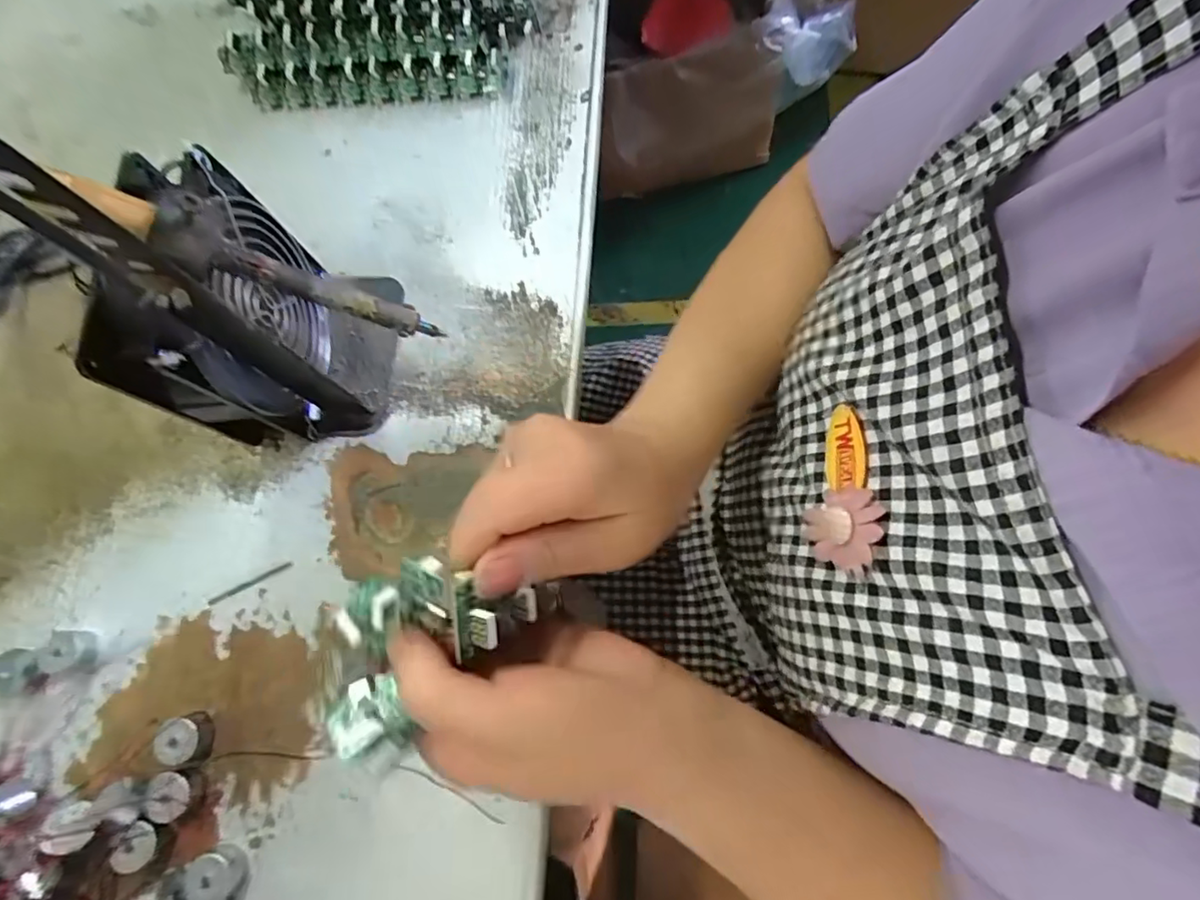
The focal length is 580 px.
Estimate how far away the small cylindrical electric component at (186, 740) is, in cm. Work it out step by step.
Edges: (152, 740), (214, 740)
Actual span ≈ 3.3 cm
Span in the image = 214 - 152 = 62 px
Depth = focal length × actual span / span in the image = 580 × 3.3 / 62 = 30.9 cm
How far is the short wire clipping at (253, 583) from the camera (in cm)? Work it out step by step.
Edges: (206, 604), (293, 563)
Actual span ≈ 5.6 cm
Span in the image = √((293 - 206)² + (604 - 563)²) = 96 px
Depth = focal length × actual span / span in the image = 580 × 5.6 / 96 = 33.8 cm
